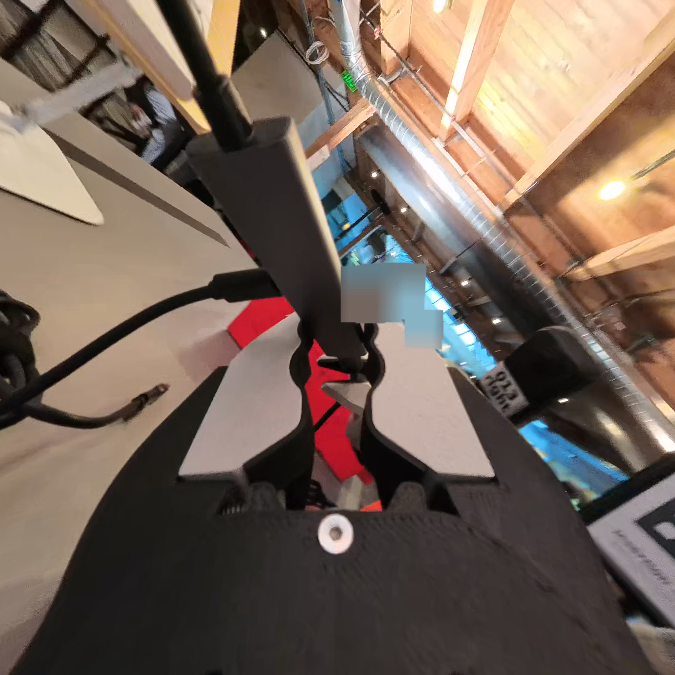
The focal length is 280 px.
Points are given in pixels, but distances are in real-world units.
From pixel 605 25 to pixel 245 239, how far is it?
3.594 meters

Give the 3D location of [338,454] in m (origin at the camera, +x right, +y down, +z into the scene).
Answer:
(0.001, 0.155, 0.375)

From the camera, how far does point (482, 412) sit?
0.077 metres

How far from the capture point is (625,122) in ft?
7.708

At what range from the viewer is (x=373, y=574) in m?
0.044

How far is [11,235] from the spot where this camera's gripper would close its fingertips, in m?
0.263

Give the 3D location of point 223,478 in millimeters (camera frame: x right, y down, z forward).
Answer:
(-25, 31, 62)

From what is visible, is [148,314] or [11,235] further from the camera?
[11,235]

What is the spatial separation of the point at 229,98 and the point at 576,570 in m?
0.097

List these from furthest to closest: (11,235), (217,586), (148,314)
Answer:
1. (11,235)
2. (148,314)
3. (217,586)

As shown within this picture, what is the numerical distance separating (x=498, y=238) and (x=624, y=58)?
5.619 ft

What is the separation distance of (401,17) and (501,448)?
16.579 ft

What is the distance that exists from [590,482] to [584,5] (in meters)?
5.787

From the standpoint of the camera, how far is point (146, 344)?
0.835 ft

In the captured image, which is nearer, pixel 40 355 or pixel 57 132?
pixel 40 355

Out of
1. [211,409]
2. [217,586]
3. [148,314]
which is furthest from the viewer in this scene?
[148,314]

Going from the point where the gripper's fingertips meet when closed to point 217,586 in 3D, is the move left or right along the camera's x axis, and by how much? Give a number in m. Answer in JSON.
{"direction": "left", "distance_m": 0.019}

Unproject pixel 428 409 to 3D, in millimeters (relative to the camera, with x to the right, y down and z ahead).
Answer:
(25, 20, 77)

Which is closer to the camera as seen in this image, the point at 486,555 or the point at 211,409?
the point at 486,555

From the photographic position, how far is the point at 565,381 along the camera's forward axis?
0.186 meters

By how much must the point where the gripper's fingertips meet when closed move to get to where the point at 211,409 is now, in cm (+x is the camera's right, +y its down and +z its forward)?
(-3.5, 3.0, -6.5)

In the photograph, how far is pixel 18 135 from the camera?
0.954 feet

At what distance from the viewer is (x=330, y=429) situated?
375 mm

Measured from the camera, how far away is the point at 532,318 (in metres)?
4.000

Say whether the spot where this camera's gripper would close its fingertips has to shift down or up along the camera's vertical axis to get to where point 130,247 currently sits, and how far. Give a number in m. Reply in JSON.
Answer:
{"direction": "up", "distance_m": 0.096}

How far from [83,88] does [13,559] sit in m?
0.390

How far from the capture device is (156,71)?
26.3 centimetres
